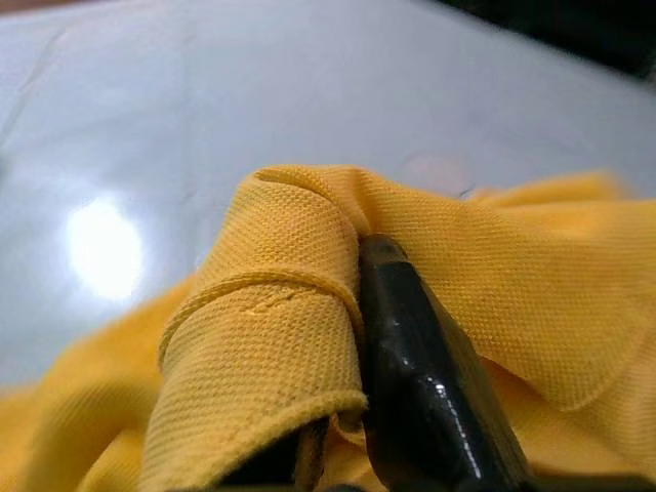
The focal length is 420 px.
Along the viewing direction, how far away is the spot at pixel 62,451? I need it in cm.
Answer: 9.3 cm
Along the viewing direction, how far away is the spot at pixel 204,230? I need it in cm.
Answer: 23.4 cm
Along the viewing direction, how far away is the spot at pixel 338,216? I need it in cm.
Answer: 8.4 cm
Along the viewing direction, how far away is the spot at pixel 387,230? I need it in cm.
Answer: 9.9 cm
